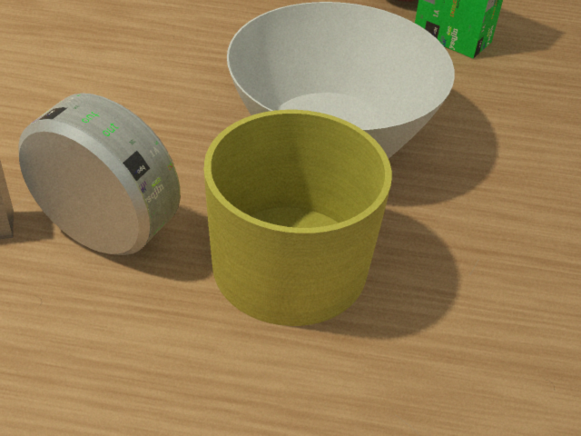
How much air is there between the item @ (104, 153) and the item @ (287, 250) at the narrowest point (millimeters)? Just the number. 16
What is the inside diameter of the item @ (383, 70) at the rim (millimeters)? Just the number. 137
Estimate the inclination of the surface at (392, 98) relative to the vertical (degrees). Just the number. 29
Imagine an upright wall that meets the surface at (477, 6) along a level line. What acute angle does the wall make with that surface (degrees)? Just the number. 0
